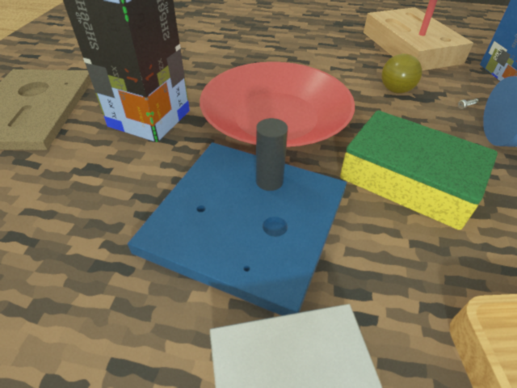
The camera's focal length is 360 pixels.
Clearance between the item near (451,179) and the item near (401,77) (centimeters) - 9cm
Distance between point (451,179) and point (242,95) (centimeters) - 23cm
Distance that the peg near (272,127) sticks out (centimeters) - 5cm
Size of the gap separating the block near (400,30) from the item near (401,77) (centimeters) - 3cm
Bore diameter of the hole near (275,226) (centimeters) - 2cm
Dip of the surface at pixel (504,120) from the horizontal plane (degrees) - 90°
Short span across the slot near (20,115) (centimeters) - 1cm
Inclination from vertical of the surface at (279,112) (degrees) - 90°
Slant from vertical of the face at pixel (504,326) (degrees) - 90°
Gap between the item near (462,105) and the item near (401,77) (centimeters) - 5cm
